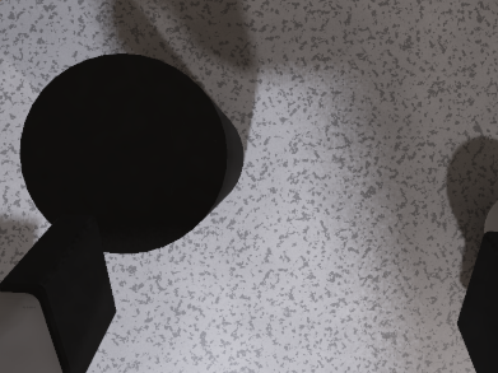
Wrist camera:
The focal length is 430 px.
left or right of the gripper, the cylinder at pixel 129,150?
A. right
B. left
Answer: B. left
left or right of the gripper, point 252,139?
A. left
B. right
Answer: A. left
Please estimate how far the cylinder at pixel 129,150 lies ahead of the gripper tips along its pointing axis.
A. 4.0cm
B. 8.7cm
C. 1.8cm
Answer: C. 1.8cm
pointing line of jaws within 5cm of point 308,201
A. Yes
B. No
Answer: A. Yes
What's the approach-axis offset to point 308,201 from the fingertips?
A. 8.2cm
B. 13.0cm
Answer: A. 8.2cm
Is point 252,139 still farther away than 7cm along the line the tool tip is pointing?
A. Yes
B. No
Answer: A. Yes
